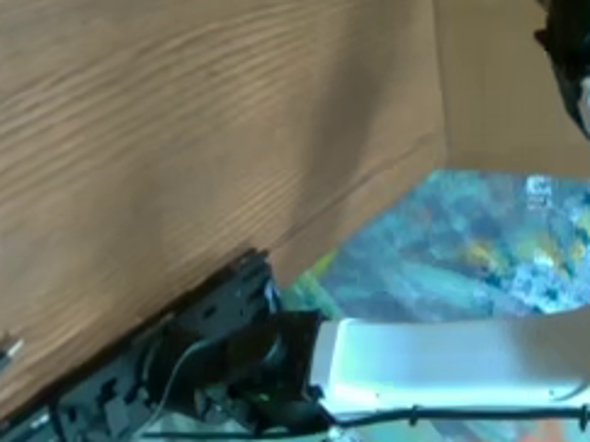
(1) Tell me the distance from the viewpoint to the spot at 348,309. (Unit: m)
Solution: 1.269 m
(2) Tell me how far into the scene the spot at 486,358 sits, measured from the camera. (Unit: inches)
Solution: 18.3 in
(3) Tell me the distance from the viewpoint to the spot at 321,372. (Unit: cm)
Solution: 50.1 cm
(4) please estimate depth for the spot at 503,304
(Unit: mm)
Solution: 1105 mm
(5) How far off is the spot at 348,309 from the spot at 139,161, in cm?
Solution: 71.7 cm
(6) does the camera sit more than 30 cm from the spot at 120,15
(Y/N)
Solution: Y
